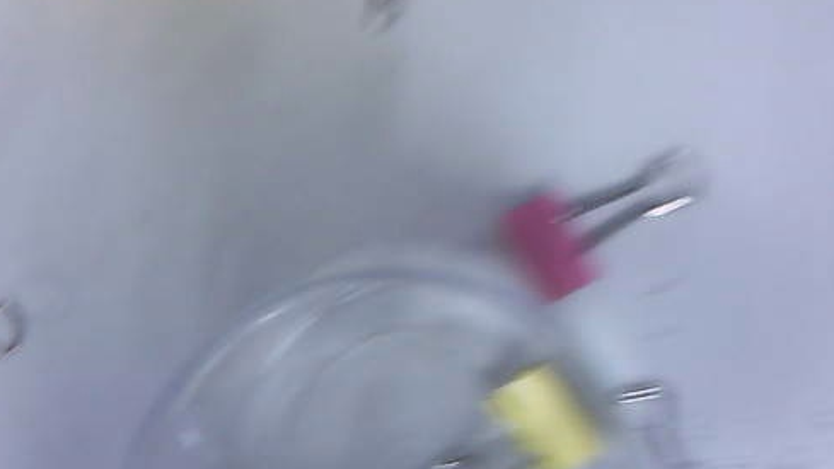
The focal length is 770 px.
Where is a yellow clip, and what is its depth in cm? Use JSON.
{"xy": [550, 423], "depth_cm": 19.3}
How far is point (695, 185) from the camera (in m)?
0.200
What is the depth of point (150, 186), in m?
0.212
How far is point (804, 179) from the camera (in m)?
0.198
